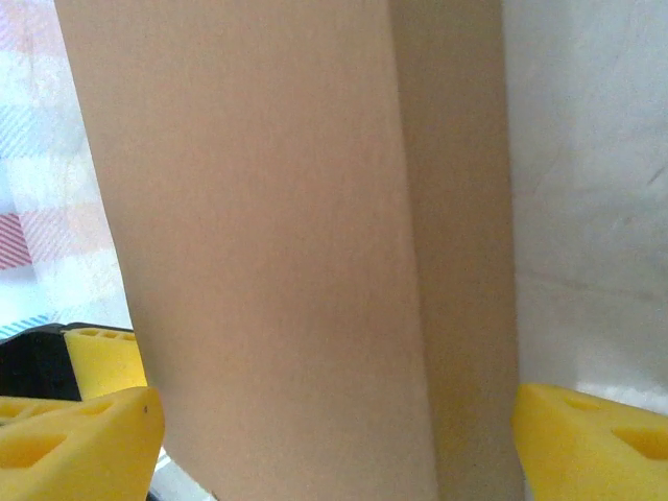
camera-to-point at <215, 395> distance	143 millimetres
the point at <215, 395> / the point at <170, 368> distance	34 millimetres
the point at <448, 92> depth estimate	83 millimetres
the point at <652, 301> depth estimate	94 millimetres
distance camera to the point at <634, 20>	86 millimetres
the point at <370, 365> camera depth	88 millimetres
point-to-point distance the point at <652, 301>–the point at <318, 43>	94 millimetres
the point at <370, 365> ↔ the point at <448, 92> distance	59 millimetres
